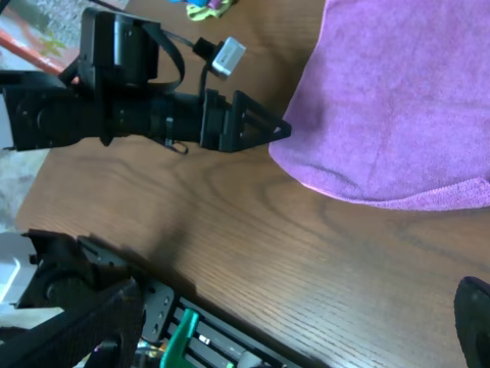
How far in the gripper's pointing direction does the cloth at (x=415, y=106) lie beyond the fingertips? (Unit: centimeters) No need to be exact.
Counting only the direction the gripper points, the cloth at (x=415, y=106) is ahead of the jaw tips by 31cm.
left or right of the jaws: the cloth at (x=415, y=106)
Measured against the claw, the cloth at (x=415, y=106) lies right.
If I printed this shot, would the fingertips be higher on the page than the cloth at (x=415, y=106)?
No.
